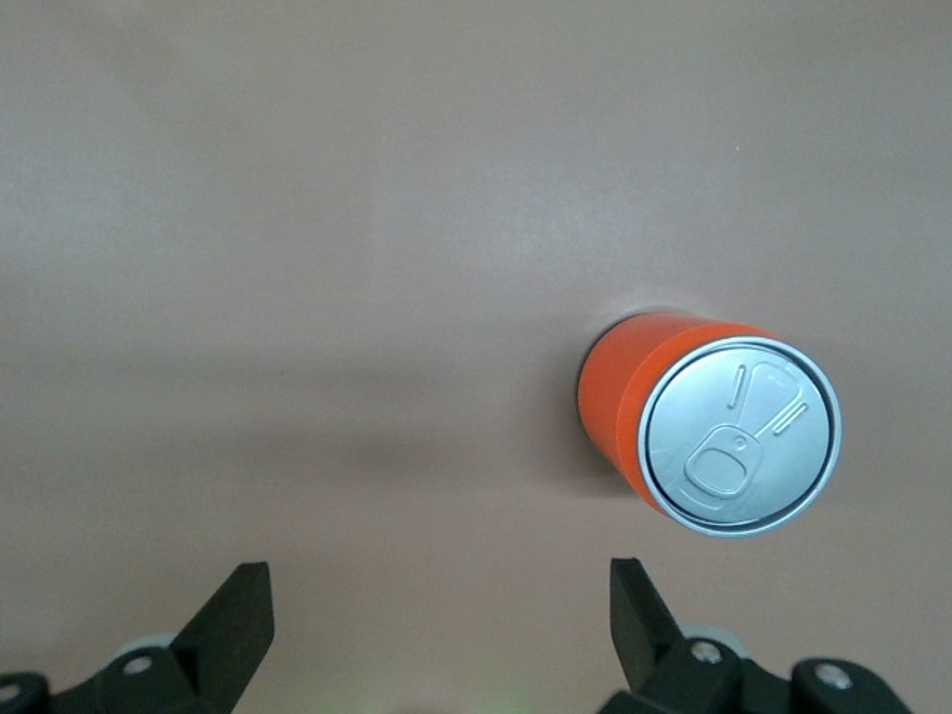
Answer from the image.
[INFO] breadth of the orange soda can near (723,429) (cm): 16.4
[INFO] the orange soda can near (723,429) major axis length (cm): 24.8
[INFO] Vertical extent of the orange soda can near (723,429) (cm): 20.4
